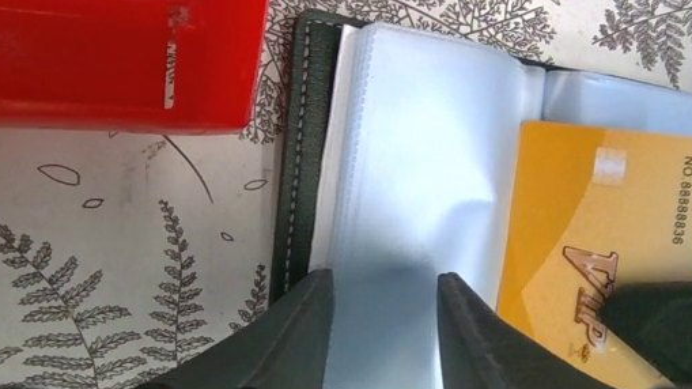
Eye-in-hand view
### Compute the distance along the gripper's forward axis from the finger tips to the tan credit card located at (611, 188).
2.9 cm.

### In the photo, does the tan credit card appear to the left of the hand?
No.

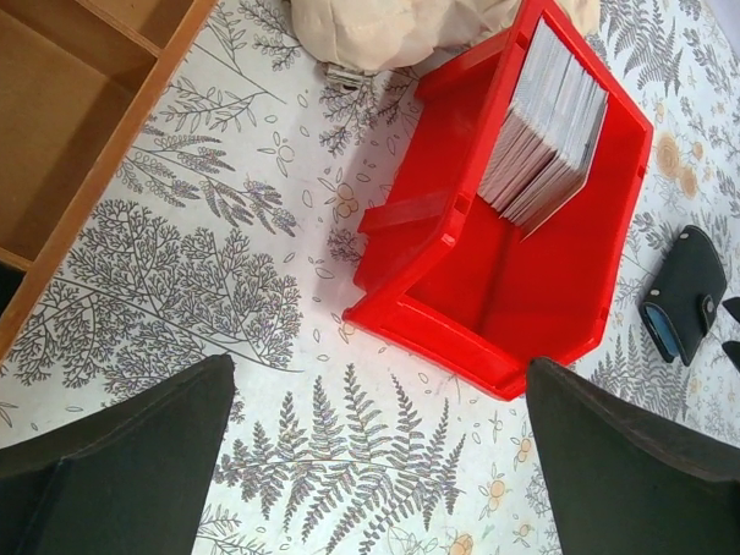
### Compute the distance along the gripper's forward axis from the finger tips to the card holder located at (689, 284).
21.7 cm.

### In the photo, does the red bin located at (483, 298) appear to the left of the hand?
No.

